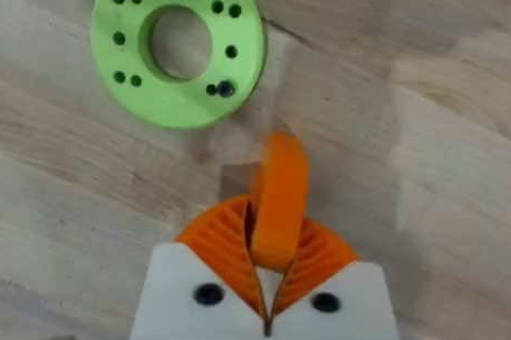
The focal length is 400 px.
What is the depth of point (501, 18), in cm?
21.0
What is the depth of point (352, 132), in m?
0.235
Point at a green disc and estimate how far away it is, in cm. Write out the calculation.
Position in the image: (173, 102)
Opposite edges: (97, 64), (262, 64)
Apparent size = 262 - 97 = 165 px
Physical size ≈ 8.5 cm
Depth = focal length * physical size / apparent size = 400 * 8.5 / 165 = 20.6 cm
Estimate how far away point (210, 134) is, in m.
0.239
